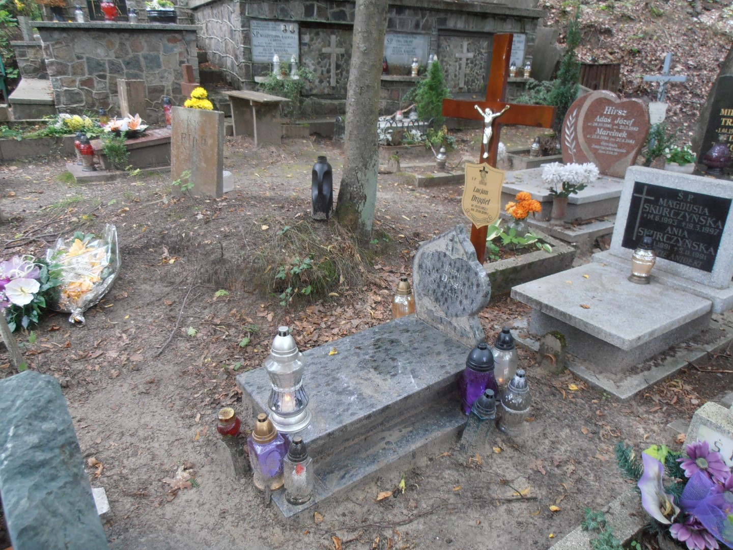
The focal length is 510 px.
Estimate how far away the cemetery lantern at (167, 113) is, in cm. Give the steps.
Edge pixels: (165, 95), (170, 126)
Physical size ≈ 33.7 cm
Size in pixels = √((170 − 165)² + (126 − 95)²) = 31 px
Depth = focal length × physical size / size in pixels = 510 × 33.7 / 31 = 554.4 cm
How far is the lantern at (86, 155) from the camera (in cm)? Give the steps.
Edge pixels: (84, 135), (89, 171)
Physical size ≈ 33.5 cm
Size in pixels = √((89 − 84)² + (171 − 135)²) = 36 px
Depth = focal length × physical size / size in pixels = 510 × 33.5 / 36 = 474.6 cm
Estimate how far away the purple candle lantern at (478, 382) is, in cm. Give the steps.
Edge pixels: (482, 341), (465, 414)
Physical size ≈ 29.1 cm
Size in pixels = √((482 − 465)² + (414 − 341)²) = 75 px
Depth = focal length × physical size / size in pixels = 510 × 29.1 / 75 = 197.9 cm
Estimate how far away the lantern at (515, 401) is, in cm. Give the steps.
Edge pixels: (518, 368), (513, 433)
Physical size ≈ 24.9 cm
Size in pixels = √((518 − 513)² + (433 − 368)²) = 65 px
Depth = focal length × physical size / size in pixels = 510 × 24.9 / 65 = 195.4 cm
